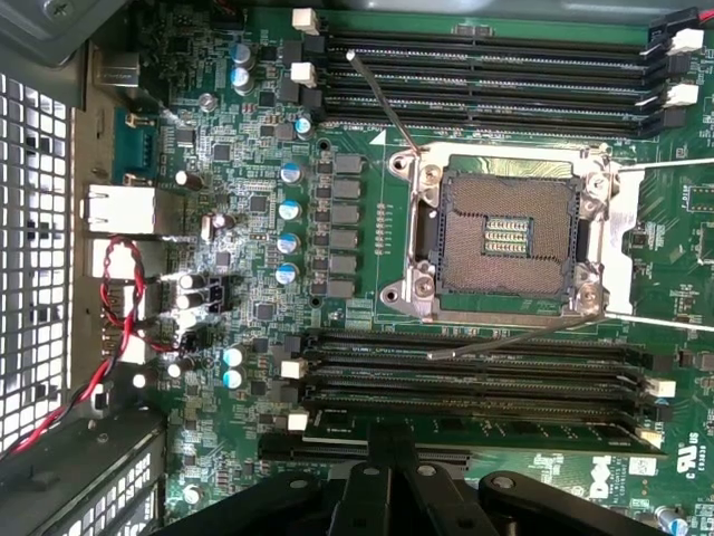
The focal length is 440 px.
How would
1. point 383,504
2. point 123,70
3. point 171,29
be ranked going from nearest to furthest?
point 383,504
point 123,70
point 171,29

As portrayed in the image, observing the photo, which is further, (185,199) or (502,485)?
(185,199)

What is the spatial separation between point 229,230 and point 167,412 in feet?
0.28

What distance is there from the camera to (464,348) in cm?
18.8

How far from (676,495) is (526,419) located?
0.08 meters

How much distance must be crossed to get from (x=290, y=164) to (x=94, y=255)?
0.08 meters

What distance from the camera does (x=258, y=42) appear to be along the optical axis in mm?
185

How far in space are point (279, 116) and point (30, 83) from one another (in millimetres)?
86

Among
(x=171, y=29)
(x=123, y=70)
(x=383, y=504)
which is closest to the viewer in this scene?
(x=383, y=504)

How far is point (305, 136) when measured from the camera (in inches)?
7.29

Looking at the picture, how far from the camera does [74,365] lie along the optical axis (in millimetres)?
157

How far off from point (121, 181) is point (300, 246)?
7.7 cm

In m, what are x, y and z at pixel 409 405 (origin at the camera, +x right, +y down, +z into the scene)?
(0.023, 0.057, 0.190)

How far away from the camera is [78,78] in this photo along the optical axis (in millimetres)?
153

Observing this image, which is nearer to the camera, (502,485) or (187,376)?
(502,485)

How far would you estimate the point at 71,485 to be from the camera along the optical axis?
138 mm

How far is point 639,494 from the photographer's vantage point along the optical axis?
0.632ft

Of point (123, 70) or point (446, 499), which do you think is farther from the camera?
point (123, 70)

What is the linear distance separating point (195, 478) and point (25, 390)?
0.283 ft

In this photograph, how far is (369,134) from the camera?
0.610 feet

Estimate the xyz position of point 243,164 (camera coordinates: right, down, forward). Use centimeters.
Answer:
(-4.8, -4.6, 18.7)

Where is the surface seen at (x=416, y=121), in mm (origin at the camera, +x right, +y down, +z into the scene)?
(25, -64, 184)

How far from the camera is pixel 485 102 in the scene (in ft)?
0.60
